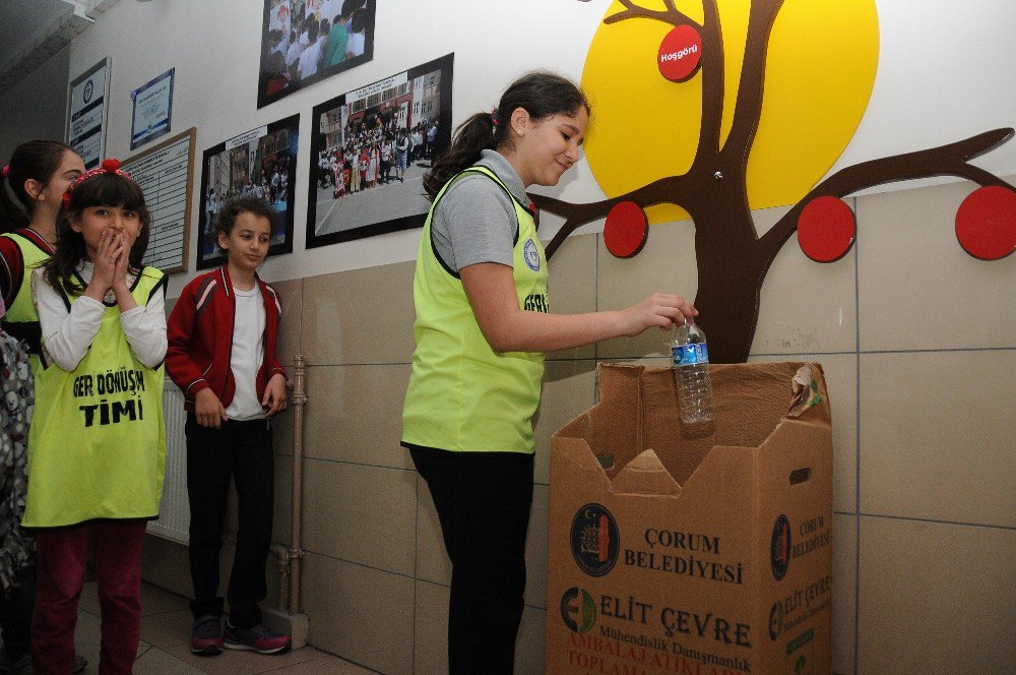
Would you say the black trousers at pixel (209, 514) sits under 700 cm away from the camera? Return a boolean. true
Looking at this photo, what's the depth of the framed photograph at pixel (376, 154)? About 298 cm.
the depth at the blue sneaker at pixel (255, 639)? The camera is 298 cm from the blue sneaker at pixel (255, 639).
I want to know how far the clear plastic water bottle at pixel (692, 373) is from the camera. 213 cm.
